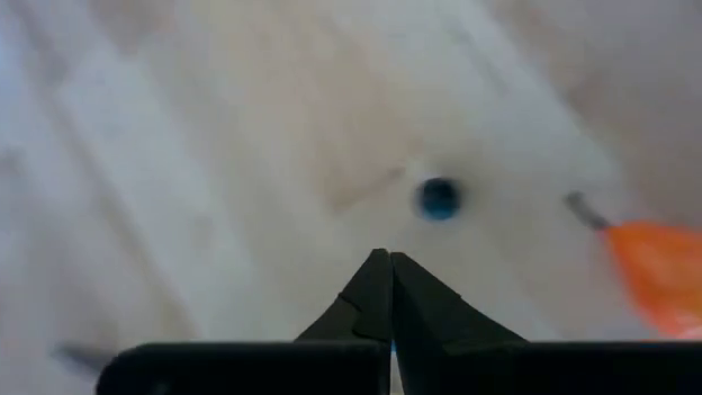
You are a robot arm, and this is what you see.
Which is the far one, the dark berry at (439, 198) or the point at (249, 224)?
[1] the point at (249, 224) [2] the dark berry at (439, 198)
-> 1
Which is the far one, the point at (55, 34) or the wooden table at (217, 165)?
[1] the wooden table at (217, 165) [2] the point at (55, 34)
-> 2
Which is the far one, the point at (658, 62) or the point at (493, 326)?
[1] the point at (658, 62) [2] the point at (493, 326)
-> 1
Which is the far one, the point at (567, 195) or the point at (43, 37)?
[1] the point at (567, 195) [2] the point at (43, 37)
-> 2
